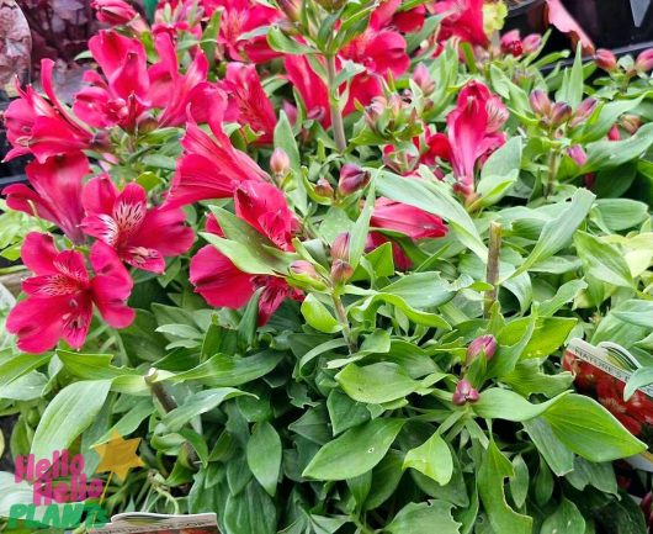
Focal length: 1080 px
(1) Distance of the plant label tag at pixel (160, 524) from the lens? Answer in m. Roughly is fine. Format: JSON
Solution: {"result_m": 0.50}
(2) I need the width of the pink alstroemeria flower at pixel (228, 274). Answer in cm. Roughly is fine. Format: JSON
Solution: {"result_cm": 6}
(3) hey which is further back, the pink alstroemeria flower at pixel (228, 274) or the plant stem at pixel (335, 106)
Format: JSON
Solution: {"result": "plant stem"}
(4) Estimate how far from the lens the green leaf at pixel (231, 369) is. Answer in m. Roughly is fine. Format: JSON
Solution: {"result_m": 0.51}
